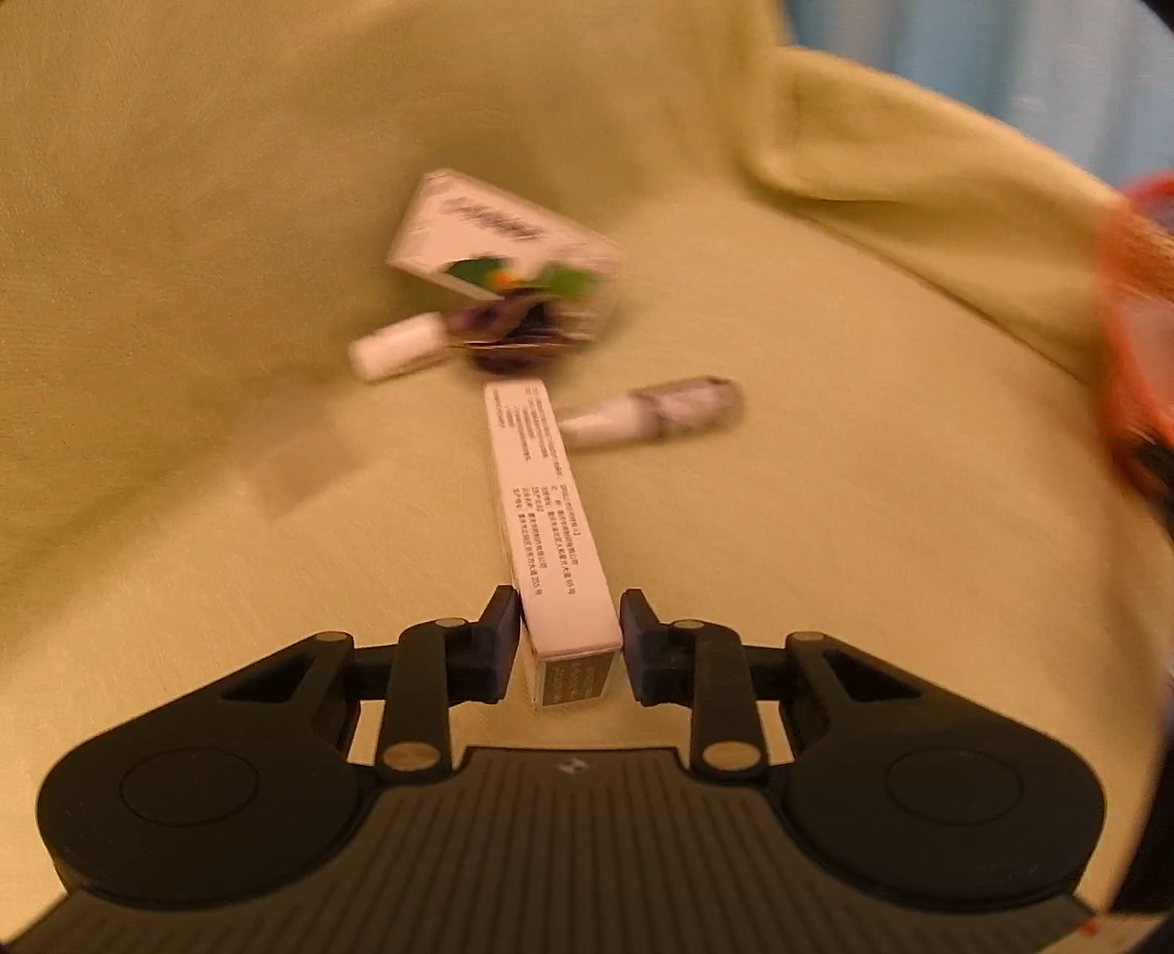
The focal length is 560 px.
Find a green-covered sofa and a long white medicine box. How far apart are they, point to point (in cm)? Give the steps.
Green-covered sofa: pixel (844, 514), depth ≈ 23.5 cm
Long white medicine box: pixel (547, 505), depth ≈ 17.4 cm
Gap in the image plane ≈ 13.4 cm
Depth gap = 23.5 - 17.4 = 6.1 cm
Distance = √(gap in the image plane² + depth gap²) = √(13.4² + 6.1²) = 14.7 cm
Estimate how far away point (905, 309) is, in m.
0.361
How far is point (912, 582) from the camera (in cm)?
21.1
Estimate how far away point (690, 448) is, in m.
0.257
